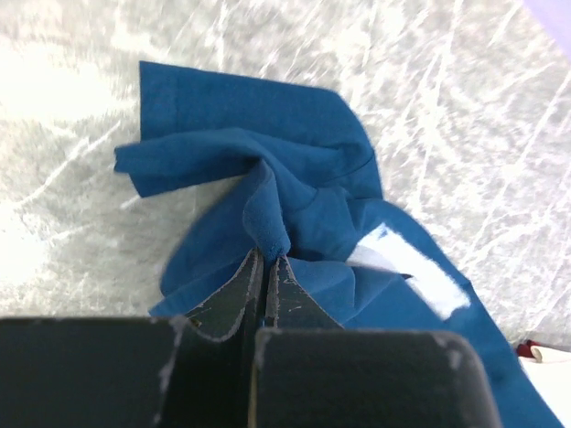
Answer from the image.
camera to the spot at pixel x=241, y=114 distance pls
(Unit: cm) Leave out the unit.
27.1
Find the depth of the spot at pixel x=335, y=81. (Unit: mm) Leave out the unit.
307
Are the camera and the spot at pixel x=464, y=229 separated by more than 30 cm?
yes
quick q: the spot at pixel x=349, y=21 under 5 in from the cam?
no
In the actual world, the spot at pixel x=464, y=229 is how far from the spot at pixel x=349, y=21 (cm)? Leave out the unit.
27.4
